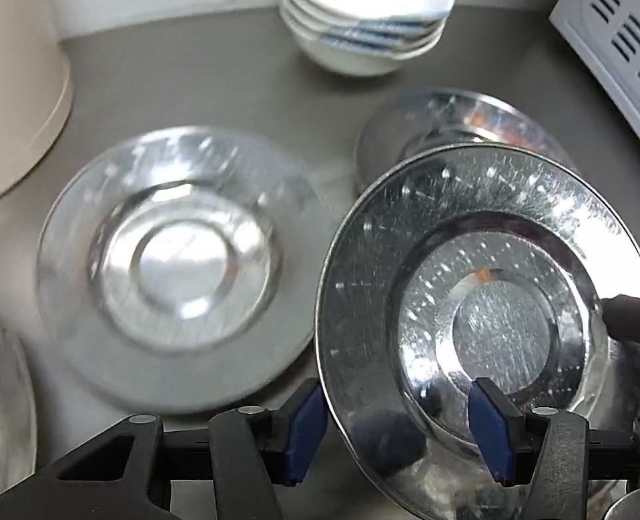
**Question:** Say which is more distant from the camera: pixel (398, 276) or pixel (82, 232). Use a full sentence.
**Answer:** Ranking pixel (398, 276) and pixel (82, 232) by depth, the farther comes out as pixel (82, 232).

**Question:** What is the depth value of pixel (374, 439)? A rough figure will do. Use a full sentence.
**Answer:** The picture puts pixel (374, 439) at a depth of 143 mm.

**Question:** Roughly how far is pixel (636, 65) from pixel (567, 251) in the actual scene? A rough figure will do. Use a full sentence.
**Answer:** In the real scene, pixel (636, 65) and pixel (567, 251) are separated by 262 mm, point to point.

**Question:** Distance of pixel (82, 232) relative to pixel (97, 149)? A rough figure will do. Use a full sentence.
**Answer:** In the real scene, pixel (97, 149) and pixel (82, 232) are separated by 68 mm, point to point.

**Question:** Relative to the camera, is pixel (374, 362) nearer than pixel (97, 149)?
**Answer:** yes

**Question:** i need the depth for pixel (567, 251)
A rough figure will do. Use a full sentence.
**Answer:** From where the picture was taken, pixel (567, 251) is about 175 mm away.

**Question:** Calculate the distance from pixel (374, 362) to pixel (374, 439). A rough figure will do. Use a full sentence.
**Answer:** The distance separating pixel (374, 362) and pixel (374, 439) is roughly 24 mm.

